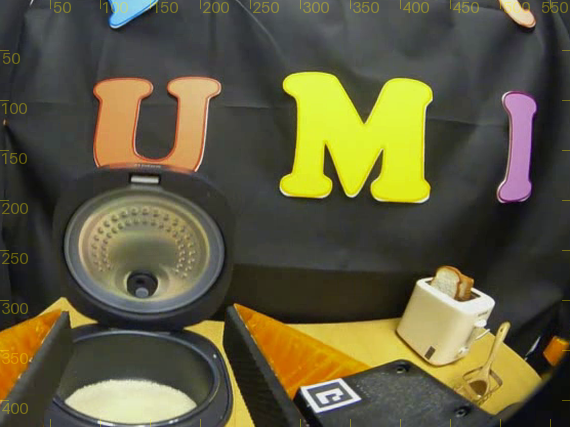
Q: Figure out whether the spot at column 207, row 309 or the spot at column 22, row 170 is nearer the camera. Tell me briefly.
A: The spot at column 207, row 309, I think.
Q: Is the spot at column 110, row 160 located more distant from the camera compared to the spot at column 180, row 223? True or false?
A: True
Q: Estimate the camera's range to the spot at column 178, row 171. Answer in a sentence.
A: The camera is 0.315 meters from the spot at column 178, row 171.
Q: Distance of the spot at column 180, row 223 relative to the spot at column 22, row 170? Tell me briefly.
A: Just about 0.610 meters.
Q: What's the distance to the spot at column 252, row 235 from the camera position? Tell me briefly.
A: 0.683 meters, roughly.
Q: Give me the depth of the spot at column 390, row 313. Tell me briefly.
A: 0.792 meters from the camera.
